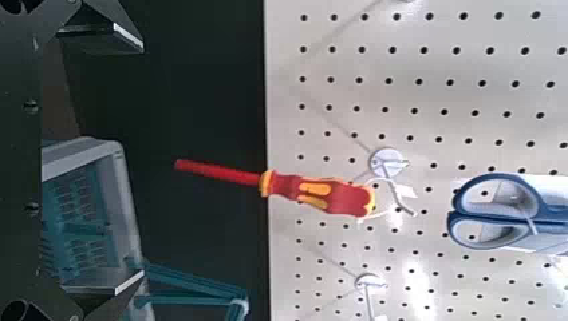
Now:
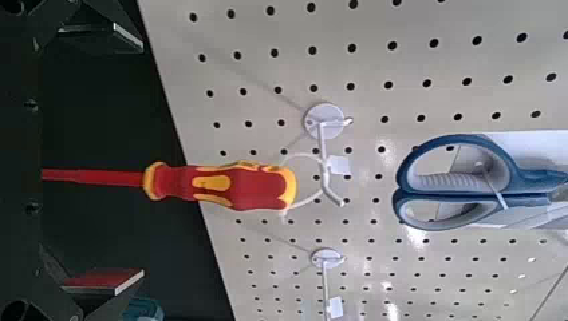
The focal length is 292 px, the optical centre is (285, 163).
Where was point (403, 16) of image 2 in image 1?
[455, 94]
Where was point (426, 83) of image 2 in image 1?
[468, 141]
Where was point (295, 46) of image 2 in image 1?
[373, 105]
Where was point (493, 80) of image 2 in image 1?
[519, 144]
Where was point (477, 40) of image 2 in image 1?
[507, 114]
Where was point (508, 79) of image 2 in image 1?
[530, 144]
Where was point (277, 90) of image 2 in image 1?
[354, 135]
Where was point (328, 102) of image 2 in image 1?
[392, 148]
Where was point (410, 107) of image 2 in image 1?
[454, 158]
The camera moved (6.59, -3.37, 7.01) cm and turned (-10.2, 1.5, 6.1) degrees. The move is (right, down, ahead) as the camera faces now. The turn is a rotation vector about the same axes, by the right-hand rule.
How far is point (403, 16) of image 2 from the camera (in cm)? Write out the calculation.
Match in image 1: (455, 94)
Lens distortion: small
Corrected for the turn = (455, 94) rotated by (10.2, -1.5, -6.1) degrees = (444, 19)
Parallax in x = 444 - 403 = 41 px
Pixels from centre = 444 - 285 = 159 px
Depth = (focal length · move right - pixels from centre · move ahead) / parallax = (292 · 6.59 - 159 · 7.01) / 41 = (1924.28 - 1114.59) / 41 = 809.69 / 41 = 19.7 cm
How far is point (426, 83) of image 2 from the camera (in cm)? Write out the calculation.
Match in image 1: (468, 141)
Lens distortion: small
Corrected for the turn = (468, 141) rotated by (10.2, -1.5, -6.1) degrees = (458, 69)
Parallax in x = 458 - 426 = 32 px
Pixels from centre = 458 - 285 = 173 px
Depth = (focal length · move right - pixels from centre · move ahead) / parallax = (292 · 6.59 - 173 · 7.01) / 32 = (1924.28 - 1212.73) / 32 = 711.55 / 32 = 22.2 cm
